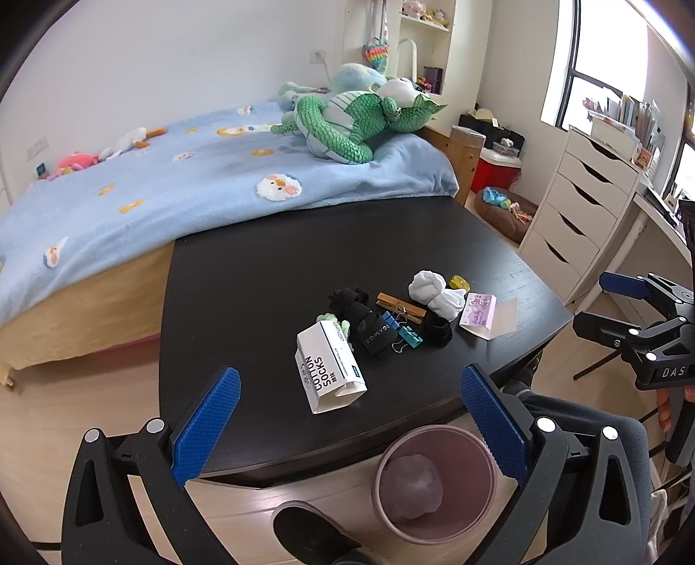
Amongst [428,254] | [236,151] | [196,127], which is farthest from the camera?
[196,127]

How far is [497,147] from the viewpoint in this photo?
128.4cm

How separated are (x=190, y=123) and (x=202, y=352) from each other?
4.402 feet

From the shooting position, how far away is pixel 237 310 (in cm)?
30.7

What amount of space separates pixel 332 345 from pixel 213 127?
1200mm

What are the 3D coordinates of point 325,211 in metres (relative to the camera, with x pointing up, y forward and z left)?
(0.151, 0.473, 0.046)

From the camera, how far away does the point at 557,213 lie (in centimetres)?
81.9

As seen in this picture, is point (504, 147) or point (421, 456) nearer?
point (421, 456)

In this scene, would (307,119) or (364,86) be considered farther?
(364,86)

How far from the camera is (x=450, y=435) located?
1.301ft

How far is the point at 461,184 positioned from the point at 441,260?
29.6cm

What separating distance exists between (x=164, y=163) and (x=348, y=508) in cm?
108.3

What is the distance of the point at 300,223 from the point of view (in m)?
0.440

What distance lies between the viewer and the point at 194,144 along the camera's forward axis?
2.447 feet

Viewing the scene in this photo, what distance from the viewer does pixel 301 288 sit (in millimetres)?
339

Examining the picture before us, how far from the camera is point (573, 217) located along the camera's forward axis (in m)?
0.750

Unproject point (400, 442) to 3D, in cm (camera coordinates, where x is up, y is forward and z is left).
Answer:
(-22.9, 36.5, -7.8)

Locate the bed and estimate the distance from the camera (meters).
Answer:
(130, 196), 0.450 meters
